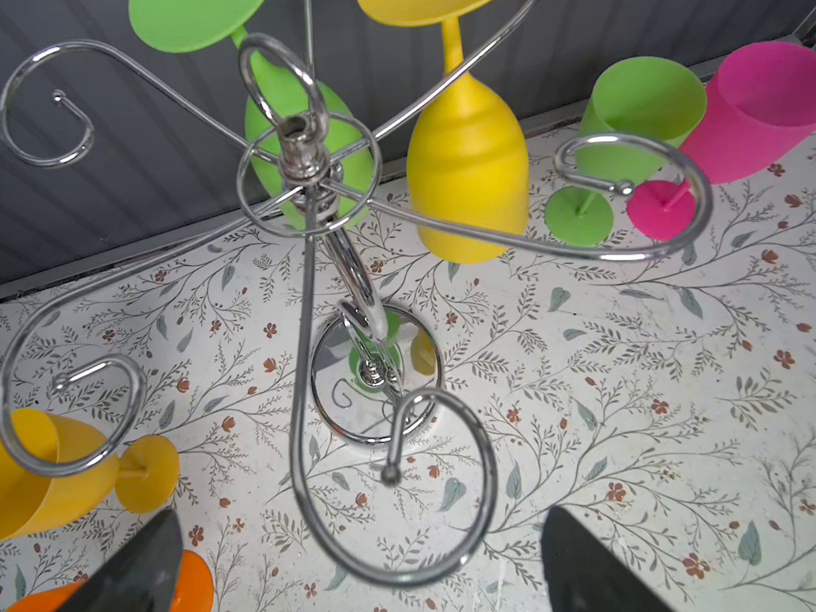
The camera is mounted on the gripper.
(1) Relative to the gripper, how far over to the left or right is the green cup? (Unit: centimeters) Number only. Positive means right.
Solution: 26.1
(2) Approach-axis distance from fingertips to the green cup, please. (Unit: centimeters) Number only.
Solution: 33.4
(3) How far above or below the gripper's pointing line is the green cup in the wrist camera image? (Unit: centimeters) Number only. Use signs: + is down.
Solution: -7.5
